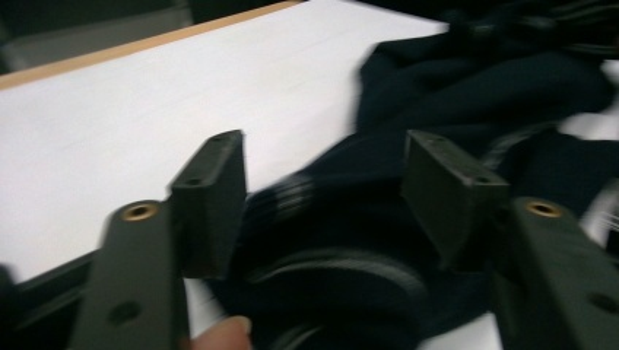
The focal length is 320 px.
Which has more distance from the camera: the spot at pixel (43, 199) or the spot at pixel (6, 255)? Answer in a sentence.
Of the spot at pixel (6, 255) and the spot at pixel (43, 199), the one with the larger depth is the spot at pixel (43, 199).
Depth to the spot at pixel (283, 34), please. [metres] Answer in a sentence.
The photo places the spot at pixel (283, 34) at a depth of 0.468 metres.
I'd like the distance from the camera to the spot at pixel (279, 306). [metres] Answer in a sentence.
From where the picture was taken, the spot at pixel (279, 306) is about 0.129 metres away.
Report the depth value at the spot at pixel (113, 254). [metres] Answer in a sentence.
Judging by eye, the spot at pixel (113, 254) is 0.061 metres from the camera.
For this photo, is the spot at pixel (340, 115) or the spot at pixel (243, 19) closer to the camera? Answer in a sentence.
Of the spot at pixel (340, 115) and the spot at pixel (243, 19), the lower depth value goes to the spot at pixel (340, 115).
